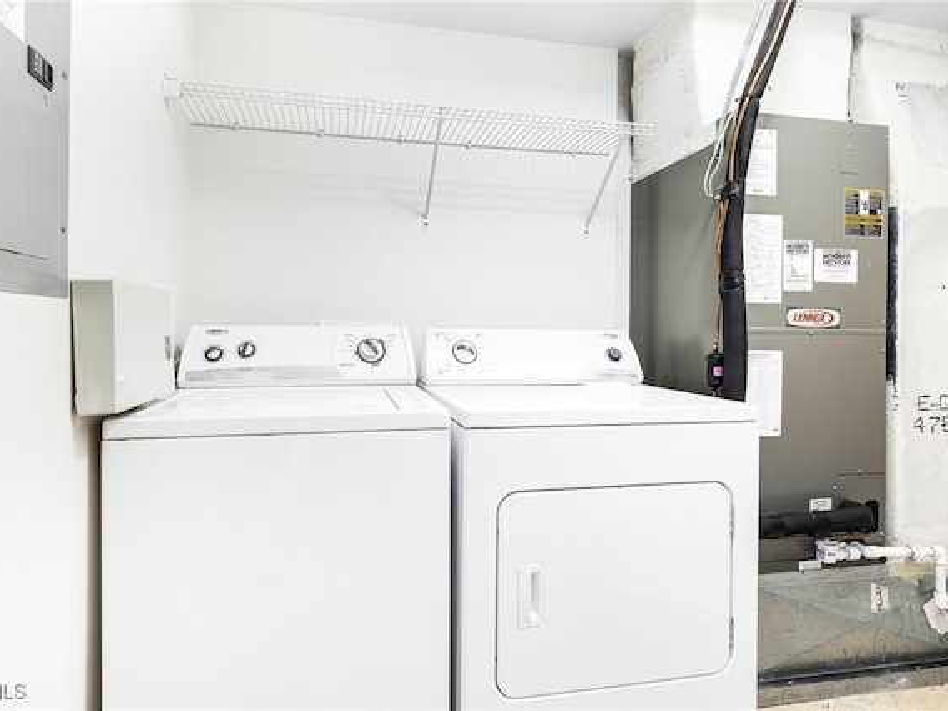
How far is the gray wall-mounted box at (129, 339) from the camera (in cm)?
98.3
